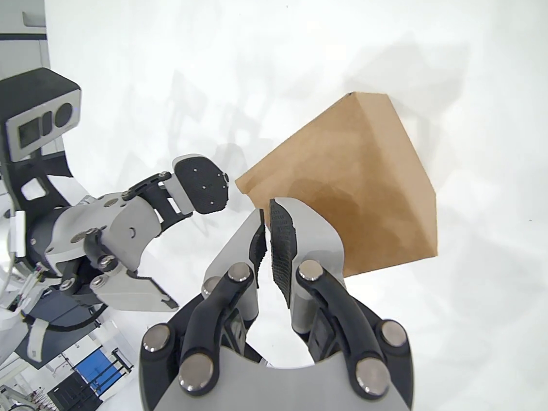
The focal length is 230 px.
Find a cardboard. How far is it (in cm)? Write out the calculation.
Position in the image: (354, 165)
Opposite edges: (302, 128), (403, 263)
Span in the image = √((403 - 302)² + (263 - 128)²) = 169 px
Real span ≈ 9.0 cm
Depth = focal length · real span / span in the image = 230 · 9.0 / 169 = 12.2 cm
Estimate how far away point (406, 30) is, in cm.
13.6
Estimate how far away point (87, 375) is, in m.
3.52
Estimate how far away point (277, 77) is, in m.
0.19
